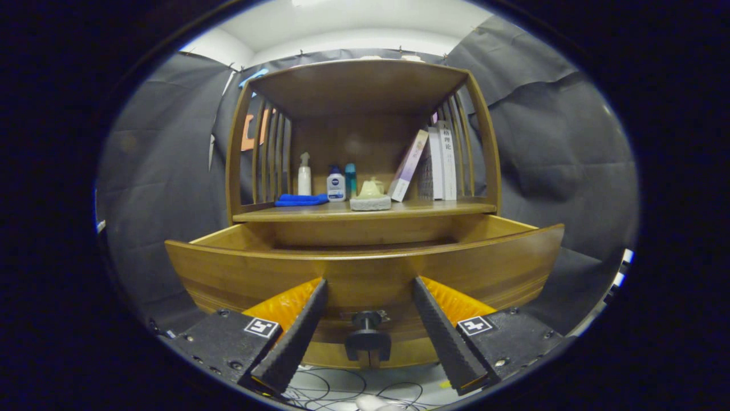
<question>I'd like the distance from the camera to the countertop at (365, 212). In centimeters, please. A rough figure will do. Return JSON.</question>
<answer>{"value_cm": 31}</answer>
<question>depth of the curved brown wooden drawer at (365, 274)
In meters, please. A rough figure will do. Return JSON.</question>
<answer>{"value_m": 0.14}</answer>
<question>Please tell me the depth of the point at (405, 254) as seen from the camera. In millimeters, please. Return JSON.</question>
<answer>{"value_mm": 140}</answer>
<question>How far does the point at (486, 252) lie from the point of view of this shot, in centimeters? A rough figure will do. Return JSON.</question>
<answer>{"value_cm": 14}</answer>
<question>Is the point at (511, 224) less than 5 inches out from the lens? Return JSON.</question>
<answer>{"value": false}</answer>
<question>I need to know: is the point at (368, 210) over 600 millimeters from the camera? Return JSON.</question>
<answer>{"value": false}</answer>
